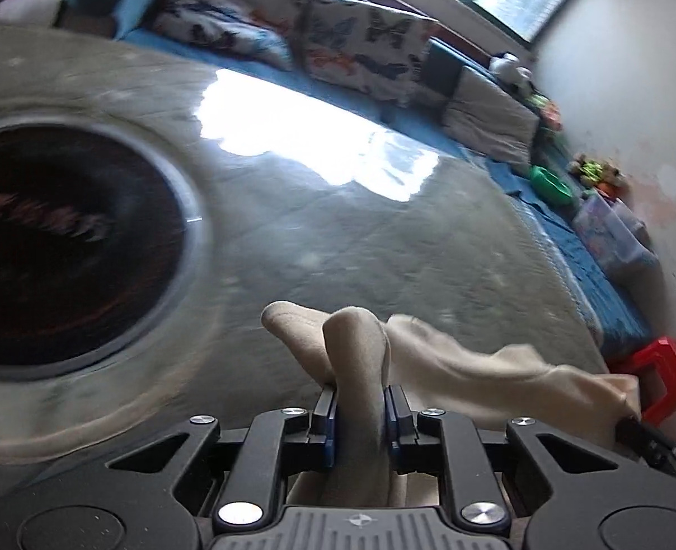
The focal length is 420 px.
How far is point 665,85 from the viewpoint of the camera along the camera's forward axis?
1607mm

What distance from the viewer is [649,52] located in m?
1.694

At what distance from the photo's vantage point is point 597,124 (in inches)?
80.84

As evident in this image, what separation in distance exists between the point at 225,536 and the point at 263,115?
44.8 centimetres

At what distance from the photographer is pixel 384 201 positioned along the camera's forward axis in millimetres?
429

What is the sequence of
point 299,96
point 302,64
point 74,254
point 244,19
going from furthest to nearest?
point 302,64 > point 244,19 > point 299,96 > point 74,254

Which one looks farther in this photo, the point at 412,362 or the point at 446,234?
the point at 446,234

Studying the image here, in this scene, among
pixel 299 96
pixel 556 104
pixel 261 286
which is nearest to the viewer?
pixel 261 286

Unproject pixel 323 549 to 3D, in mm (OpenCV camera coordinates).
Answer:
(-3, 41, 53)

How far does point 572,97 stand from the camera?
7.395 ft

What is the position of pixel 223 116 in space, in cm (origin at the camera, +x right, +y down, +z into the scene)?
(-12.1, -16.5, 39.9)

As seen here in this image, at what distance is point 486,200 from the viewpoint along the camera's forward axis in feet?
1.926

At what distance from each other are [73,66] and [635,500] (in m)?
0.523

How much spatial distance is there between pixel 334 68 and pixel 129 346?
5.761 feet

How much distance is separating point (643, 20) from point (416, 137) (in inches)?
74.54

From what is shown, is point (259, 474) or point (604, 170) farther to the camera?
point (604, 170)

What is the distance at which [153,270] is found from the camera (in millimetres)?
240

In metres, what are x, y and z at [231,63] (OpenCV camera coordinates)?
(-0.390, -0.760, 1.317)

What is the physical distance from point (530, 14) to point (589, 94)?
867 millimetres

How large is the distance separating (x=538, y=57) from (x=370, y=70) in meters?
1.725

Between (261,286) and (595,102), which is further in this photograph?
(595,102)

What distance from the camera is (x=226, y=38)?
4.372 feet

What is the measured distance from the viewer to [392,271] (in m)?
0.351
